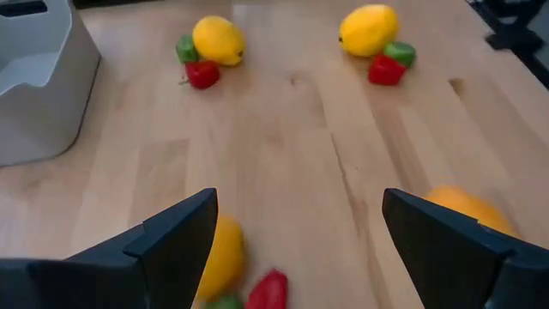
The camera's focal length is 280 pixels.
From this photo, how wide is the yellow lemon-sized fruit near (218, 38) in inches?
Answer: 2.4 inches
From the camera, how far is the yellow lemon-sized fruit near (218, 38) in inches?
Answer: 12.1 inches
